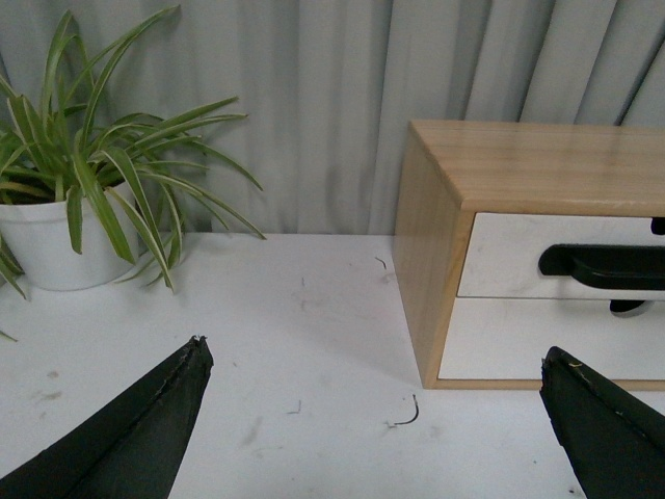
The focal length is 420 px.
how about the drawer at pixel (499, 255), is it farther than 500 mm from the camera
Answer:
No.
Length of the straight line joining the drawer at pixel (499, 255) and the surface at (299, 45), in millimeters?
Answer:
approx 373 mm
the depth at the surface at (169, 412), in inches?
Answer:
3 in, roughly.
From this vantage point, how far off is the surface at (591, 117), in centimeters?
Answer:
That's 58 cm.
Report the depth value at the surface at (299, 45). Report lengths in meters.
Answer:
It's roughly 0.53 m from the lens.
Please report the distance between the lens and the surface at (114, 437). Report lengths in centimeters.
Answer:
Depth: 7 cm.
